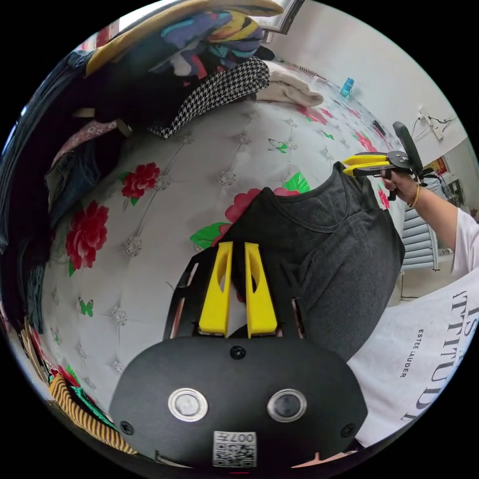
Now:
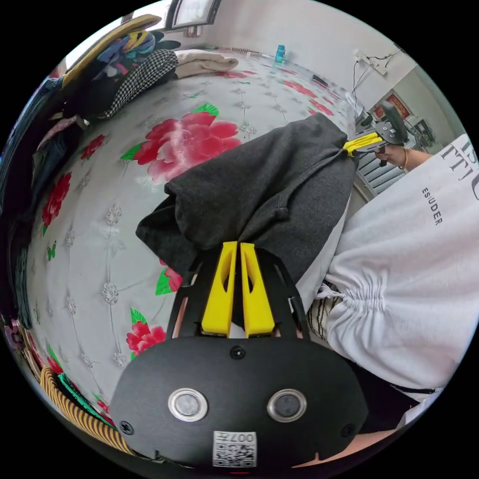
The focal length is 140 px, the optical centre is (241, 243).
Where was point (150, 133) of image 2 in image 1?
[231, 208]
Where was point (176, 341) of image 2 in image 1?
on the gripper
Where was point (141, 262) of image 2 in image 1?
hidden
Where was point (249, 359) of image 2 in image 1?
on the gripper
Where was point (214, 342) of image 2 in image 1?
on the gripper
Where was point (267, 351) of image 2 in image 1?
on the gripper
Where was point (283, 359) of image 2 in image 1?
on the gripper
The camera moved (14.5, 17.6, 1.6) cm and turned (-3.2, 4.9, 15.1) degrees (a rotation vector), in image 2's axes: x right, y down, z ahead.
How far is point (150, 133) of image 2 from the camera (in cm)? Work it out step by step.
Same point in image 1: (231, 208)
Lens distortion: too large to triangulate
Depth ≈ 21.1 cm
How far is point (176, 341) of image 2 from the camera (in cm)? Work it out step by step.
Same point in image 1: it moves with the camera, so can't triangulate
Depth ≈ 4.7 cm
